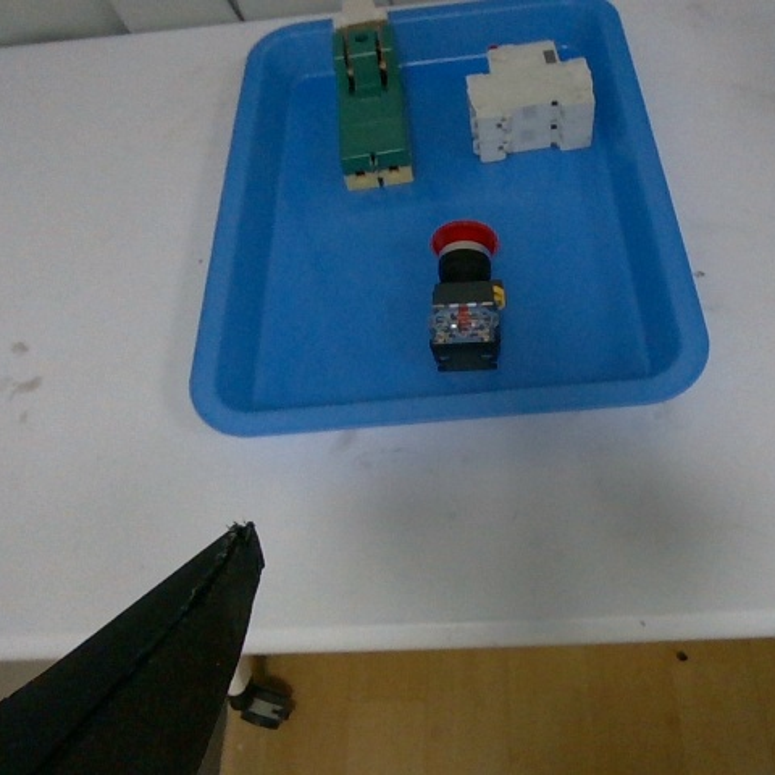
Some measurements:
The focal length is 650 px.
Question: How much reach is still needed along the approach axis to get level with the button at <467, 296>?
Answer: 9 inches

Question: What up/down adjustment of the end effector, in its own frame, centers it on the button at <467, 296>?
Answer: down by 2 inches

